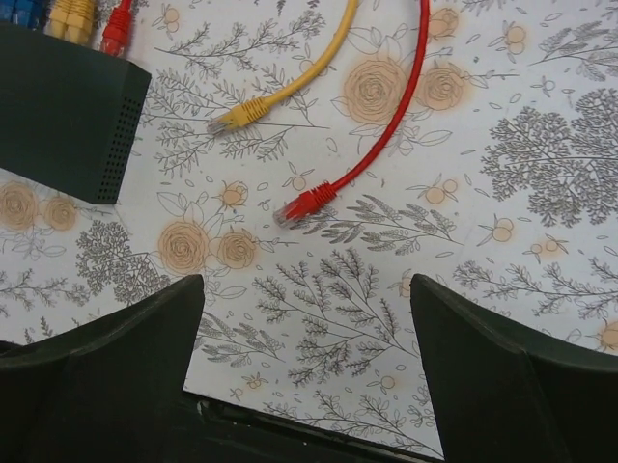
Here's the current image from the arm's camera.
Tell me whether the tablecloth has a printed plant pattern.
Yes, it does.

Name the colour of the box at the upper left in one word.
Black

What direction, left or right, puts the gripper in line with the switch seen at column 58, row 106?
Hmm, left.

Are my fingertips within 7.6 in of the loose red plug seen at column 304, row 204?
Yes

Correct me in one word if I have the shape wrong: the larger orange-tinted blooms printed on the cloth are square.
Round

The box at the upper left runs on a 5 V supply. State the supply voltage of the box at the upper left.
5 V

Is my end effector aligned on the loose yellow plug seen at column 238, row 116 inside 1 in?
No

